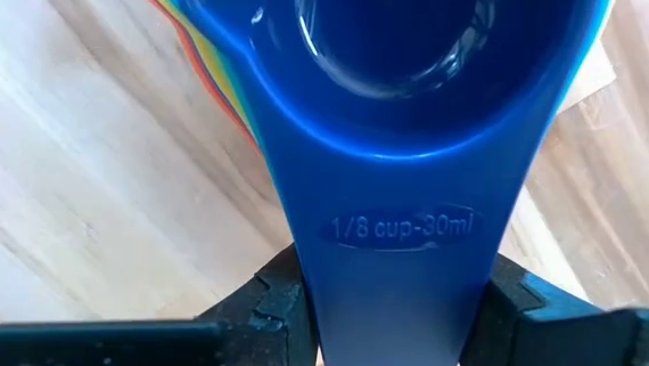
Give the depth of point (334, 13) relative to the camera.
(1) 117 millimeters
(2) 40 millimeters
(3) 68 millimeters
(3) 68 millimeters
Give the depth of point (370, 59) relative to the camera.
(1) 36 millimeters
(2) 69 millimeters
(2) 69 millimeters
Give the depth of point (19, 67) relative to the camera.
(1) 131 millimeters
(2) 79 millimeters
(1) 131 millimeters
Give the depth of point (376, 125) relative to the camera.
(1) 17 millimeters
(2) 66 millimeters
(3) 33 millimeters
(2) 66 millimeters
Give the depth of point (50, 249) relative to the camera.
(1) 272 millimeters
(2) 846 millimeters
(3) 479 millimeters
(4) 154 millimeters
(4) 154 millimeters
